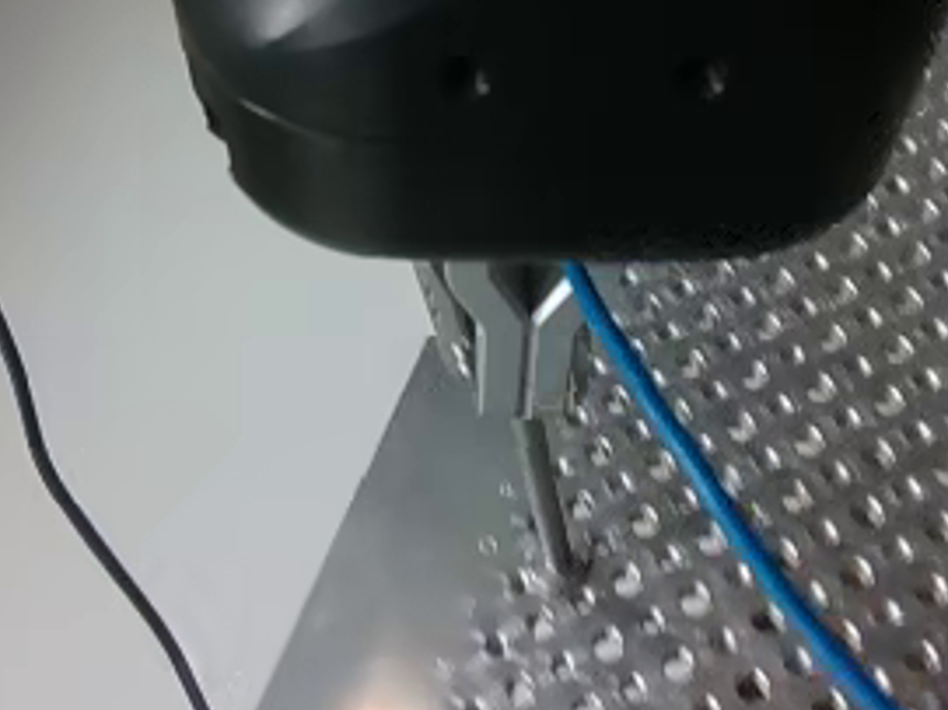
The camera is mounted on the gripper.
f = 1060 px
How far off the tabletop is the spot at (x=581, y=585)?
approximately 0.0 cm
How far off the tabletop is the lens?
approximately 30.2 cm
